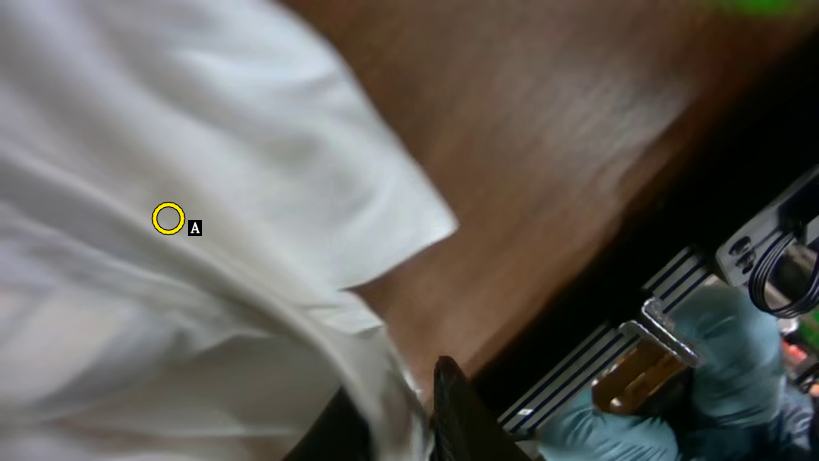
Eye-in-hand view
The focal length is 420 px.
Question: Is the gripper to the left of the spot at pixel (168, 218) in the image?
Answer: No

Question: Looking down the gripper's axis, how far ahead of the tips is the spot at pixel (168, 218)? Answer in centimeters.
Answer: Around 0.5 centimetres

